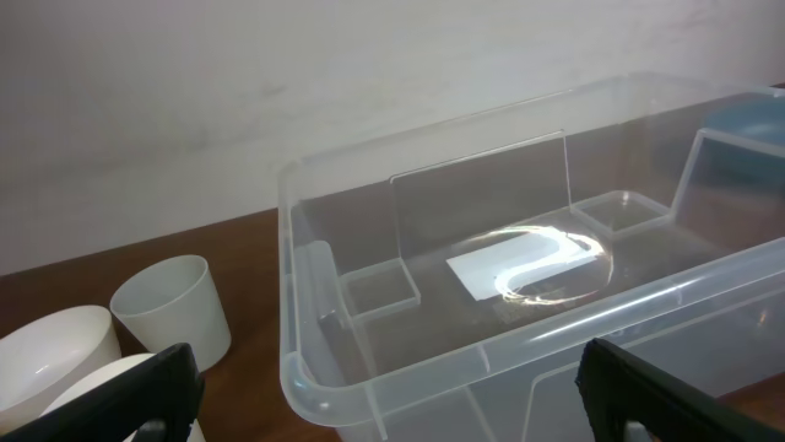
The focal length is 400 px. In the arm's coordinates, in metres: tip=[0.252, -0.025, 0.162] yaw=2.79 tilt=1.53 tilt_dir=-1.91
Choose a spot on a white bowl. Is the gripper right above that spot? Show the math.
White bowl: pixel (64, 345)
Going straight down, the gripper lands: below the image
Offset right in the image ≈ -0.343 m
Offset up in the image ≈ 0.201 m
Image right, in the arm's axes = (cos(yaw), sin(yaw)) = (cos(2.79), sin(2.79)) = (-0.939, 0.344)
Image up, in the arm's axes = (-sin(yaw), cos(yaw)) = (-0.344, -0.939)
Move = offset right × image right + offset up × image up = -0.343 × (-0.939, 0.344) + 0.201 × (-0.344, -0.939) = (0.253, -0.307) m
Goal = tip + move = (0.252, -0.025) + (0.253, -0.307) = (0.505, -0.332) m
Distance to move = √(0.253² + (-0.307)²) = 0.398 m
Lined up (within 0.02 m)? 0.398 ≥ 0.02, so no
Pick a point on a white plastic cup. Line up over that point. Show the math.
White plastic cup: pixel (187, 311)
Going straight down, the gripper lands: below the image
Offset right in the image ≈ -0.182 m
Offset up in the image ≈ 0.168 m
Image right, in the arm's axes = (cos(yaw), sin(yaw)) = (cos(2.79), sin(2.79)) = (-0.939, 0.344)
Image up, in the arm's axes = (-sin(yaw), cos(yaw)) = (-0.344, -0.939)
Move = offset right × image right + offset up × image up = -0.182 × (-0.939, 0.344) + 0.168 × (-0.344, -0.939) = (0.113, -0.220) m
Goal = tip + move = (0.252, -0.025) + (0.113, -0.220) = (0.365, -0.245) m
Distance to move = √(0.113² + (-0.220)²) = 0.247 m
Lined up before moving (within 0.02 m)? 0.247 ≥ 0.02, so no
